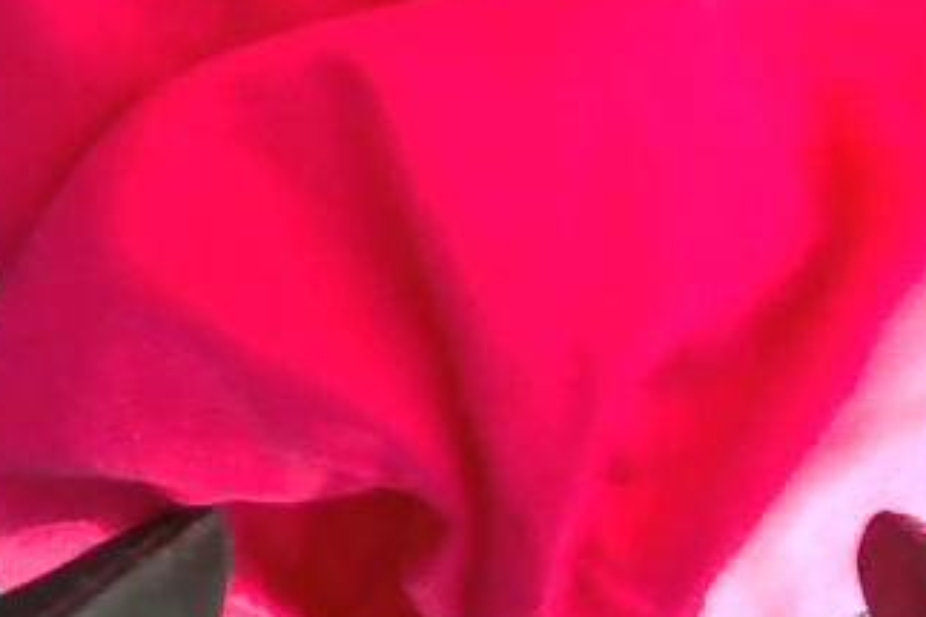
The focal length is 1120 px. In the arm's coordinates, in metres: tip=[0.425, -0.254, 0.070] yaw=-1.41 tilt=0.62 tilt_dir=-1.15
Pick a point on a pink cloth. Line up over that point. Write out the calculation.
Pink cloth: pixel (551, 147)
Going straight down, the gripper lands at: (546, 531)
Error right in the picture ~ 0.009 m
Error up in the picture ~ 0.048 m
Picture right, in the arm's axes = (cos(yaw), sin(yaw)) = (cos(-1.41), sin(-1.41)) = (0.160, -0.987)
Picture up, in the arm's axes = (-sin(yaw), cos(yaw)) = (0.987, 0.160)
Move = error right * picture right + error up * picture up = 0.009 * (0.160, -0.987) + 0.048 * (0.987, 0.160) = (0.049, -0.001) m
New position = tip + move = (0.425, -0.254) + (0.049, -0.001) = (0.474, -0.255) m
Distance to move = sqrt(0.049**2 + (-0.001)**2) = 0.049 m
Lined up to begin with (within 0.02 m)? 0.049 >= 0.02, so no
